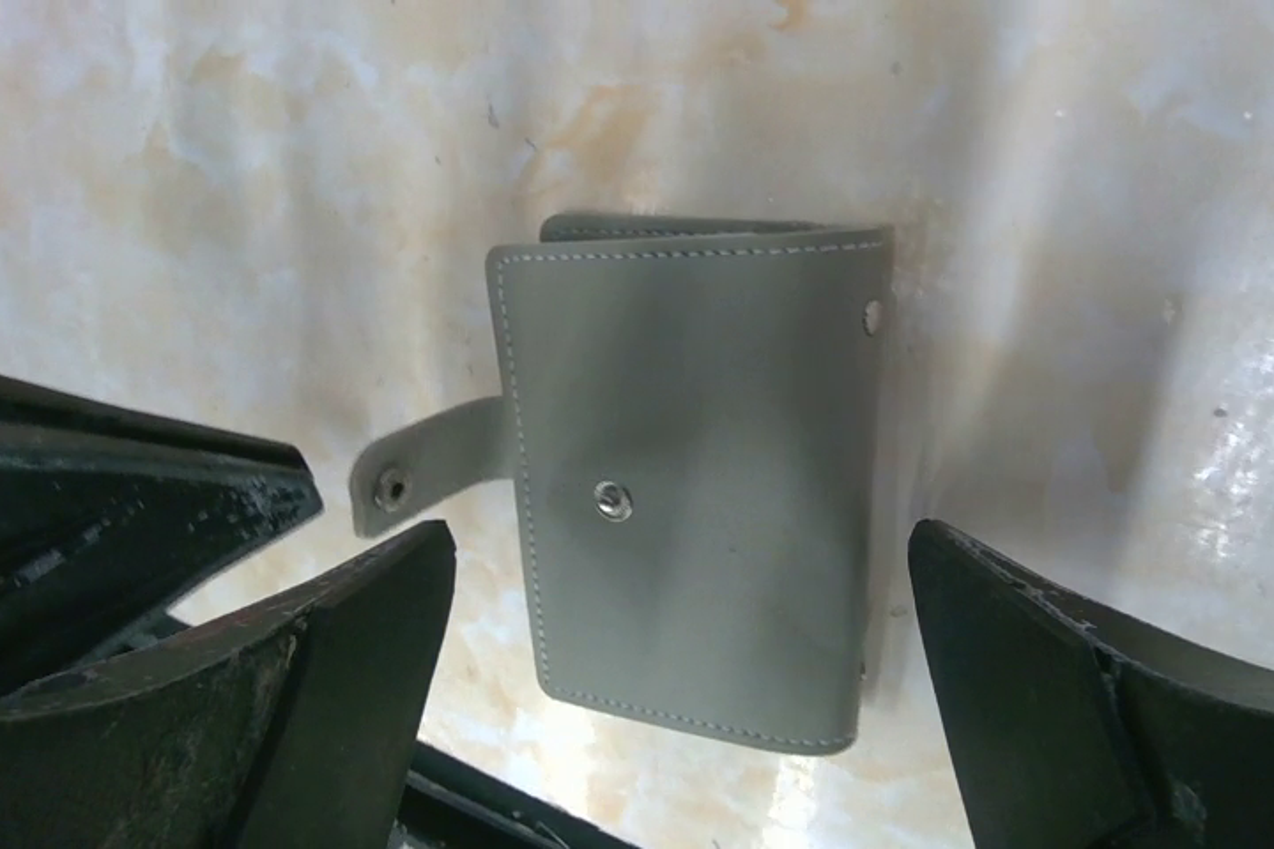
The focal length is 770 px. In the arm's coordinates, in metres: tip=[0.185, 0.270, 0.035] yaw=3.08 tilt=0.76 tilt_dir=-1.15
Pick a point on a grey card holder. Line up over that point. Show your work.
Grey card holder: pixel (676, 425)
Spot straight below the gripper: (690, 528)
Offset right in the picture ≈ -0.002 m
Offset up in the picture ≈ 0.021 m
Picture right, in the arm's axes = (cos(yaw), sin(yaw)) = (cos(3.08), sin(3.08)) = (-0.998, 0.062)
Picture up, in the arm's axes = (-sin(yaw), cos(yaw)) = (-0.062, -0.998)
Move = offset right × picture right + offset up × picture up = -0.002 × (-0.998, 0.062) + 0.021 × (-0.062, -0.998) = (0.001, -0.021) m
Goal = tip + move = (0.185, 0.270) + (0.001, -0.021) = (0.186, 0.249) m
Distance to move = √(0.001² + (-0.021)²) = 0.021 m
Lined up already (within 0.02 m)? 0.021 ≥ 0.02, so no
